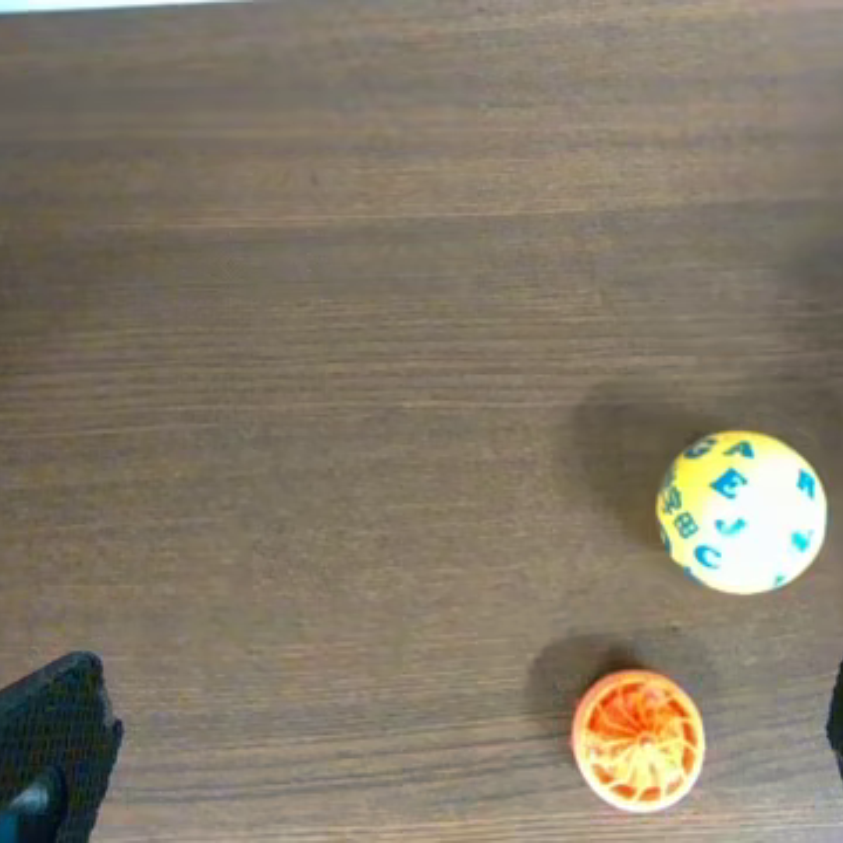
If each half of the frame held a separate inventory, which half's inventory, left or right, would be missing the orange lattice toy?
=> left
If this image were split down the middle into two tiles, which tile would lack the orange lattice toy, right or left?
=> left
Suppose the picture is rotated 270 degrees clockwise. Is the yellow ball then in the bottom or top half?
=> top
